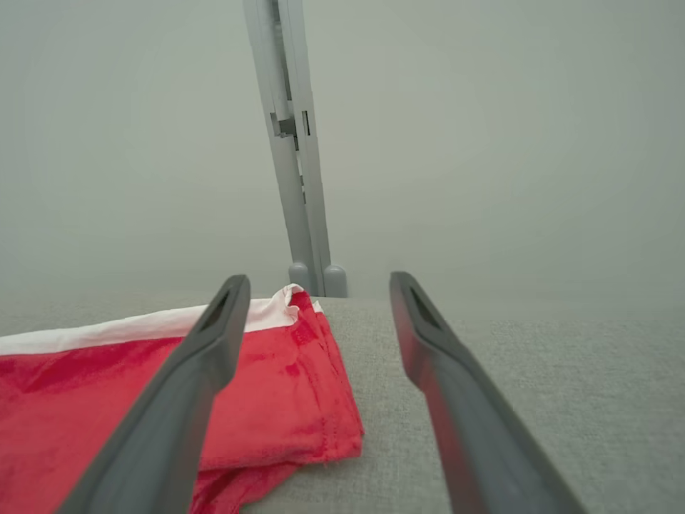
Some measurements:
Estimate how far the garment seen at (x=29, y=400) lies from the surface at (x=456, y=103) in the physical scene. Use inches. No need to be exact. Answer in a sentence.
My estimate is 21 inches.
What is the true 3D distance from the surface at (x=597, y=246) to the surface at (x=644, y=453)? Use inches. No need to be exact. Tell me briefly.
About 17 inches apart.
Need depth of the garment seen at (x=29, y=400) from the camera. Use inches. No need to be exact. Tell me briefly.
Roughly 8 inches.
